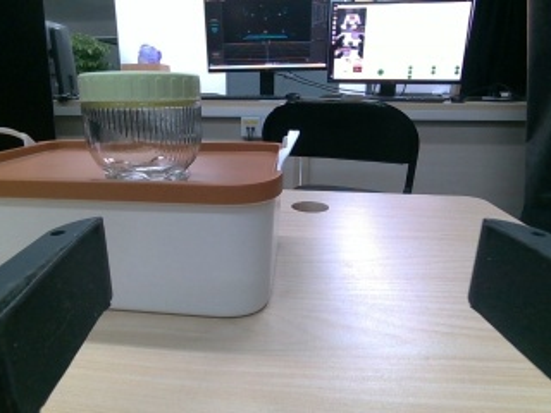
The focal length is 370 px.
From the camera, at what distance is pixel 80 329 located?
76 millimetres

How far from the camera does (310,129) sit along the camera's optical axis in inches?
41.44

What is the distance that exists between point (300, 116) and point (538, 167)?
0.809 meters

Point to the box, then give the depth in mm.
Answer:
(148, 250), 239 mm

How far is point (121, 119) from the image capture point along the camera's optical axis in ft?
0.712

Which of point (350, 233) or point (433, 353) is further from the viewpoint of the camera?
point (350, 233)

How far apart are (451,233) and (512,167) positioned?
139.4 cm

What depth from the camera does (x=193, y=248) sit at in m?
0.236

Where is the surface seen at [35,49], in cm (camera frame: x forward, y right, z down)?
(128.0, -86.2, -56.6)

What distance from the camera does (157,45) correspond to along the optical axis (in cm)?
454.7

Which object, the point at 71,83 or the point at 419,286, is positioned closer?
the point at 419,286

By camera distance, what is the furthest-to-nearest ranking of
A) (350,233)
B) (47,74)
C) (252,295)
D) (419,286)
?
1. (47,74)
2. (350,233)
3. (419,286)
4. (252,295)

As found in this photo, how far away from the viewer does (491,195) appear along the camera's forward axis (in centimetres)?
161.3

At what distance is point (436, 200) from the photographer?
1.799 ft

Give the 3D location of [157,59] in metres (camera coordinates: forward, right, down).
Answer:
(4.533, -1.465, -1.827)

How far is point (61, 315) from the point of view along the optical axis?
69mm

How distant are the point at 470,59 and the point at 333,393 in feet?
6.655

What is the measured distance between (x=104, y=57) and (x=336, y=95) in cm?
370.3
